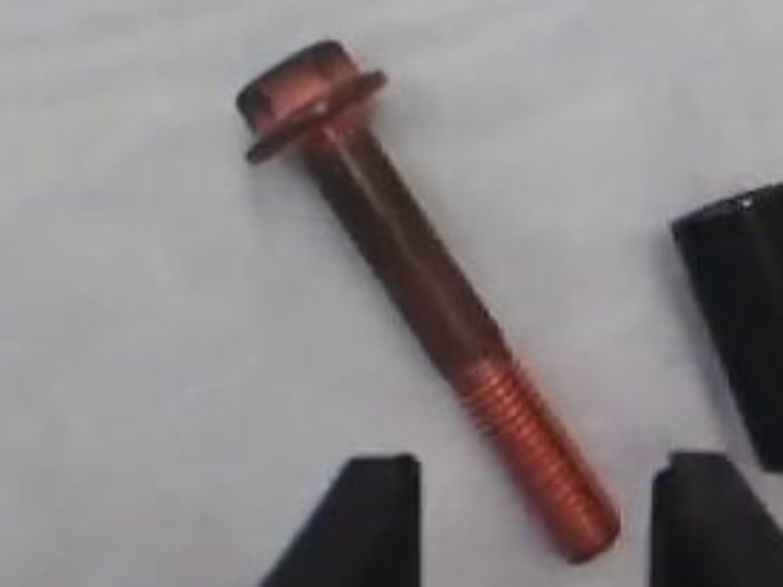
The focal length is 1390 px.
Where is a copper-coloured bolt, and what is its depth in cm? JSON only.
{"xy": [303, 104], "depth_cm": 17.3}
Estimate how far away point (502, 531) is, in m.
0.179
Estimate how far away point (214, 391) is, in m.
0.178
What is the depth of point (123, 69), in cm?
18.0
